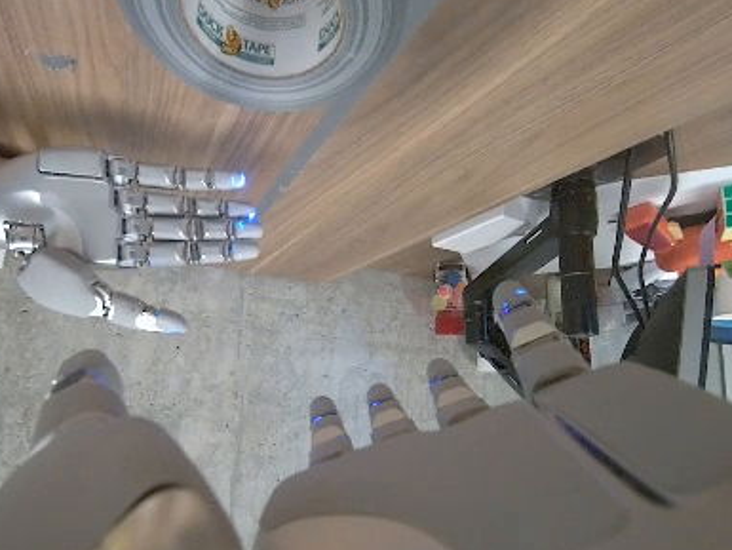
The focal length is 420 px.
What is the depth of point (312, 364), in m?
0.940
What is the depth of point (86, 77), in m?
0.327
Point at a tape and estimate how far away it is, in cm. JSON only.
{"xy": [263, 21], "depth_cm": 24.6}
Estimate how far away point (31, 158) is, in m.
0.323
